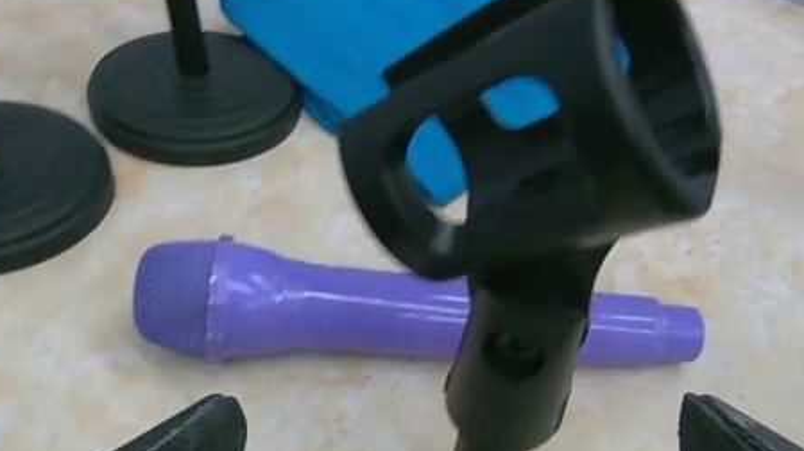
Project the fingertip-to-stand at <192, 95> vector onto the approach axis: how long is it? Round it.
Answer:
27 centimeters
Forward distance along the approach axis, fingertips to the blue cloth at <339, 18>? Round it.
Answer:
36 centimeters
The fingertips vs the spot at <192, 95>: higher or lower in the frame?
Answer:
lower
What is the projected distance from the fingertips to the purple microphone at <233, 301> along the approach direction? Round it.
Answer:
11 centimeters
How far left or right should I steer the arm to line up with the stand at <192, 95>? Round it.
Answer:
left: 14 centimeters
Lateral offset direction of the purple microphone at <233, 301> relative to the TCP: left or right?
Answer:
left
